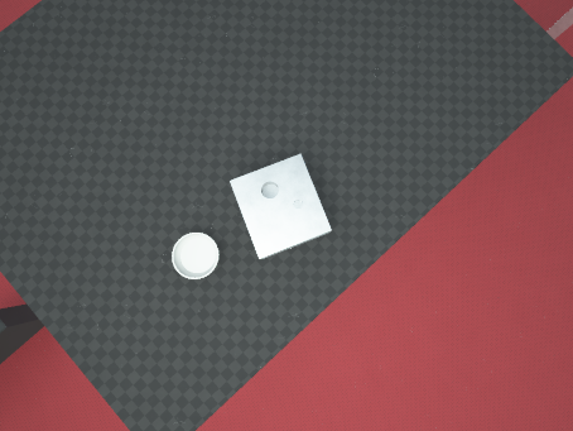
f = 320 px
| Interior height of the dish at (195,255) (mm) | 17 |
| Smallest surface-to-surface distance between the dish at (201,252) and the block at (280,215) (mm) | 81 |
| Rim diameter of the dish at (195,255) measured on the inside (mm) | 93 |
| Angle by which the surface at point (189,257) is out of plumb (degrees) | 90 |
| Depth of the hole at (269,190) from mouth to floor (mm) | 24 |
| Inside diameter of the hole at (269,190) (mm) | 35 |
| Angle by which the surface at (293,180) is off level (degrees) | 0 |
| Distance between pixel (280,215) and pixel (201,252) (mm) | 204 |
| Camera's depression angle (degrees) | 82 |
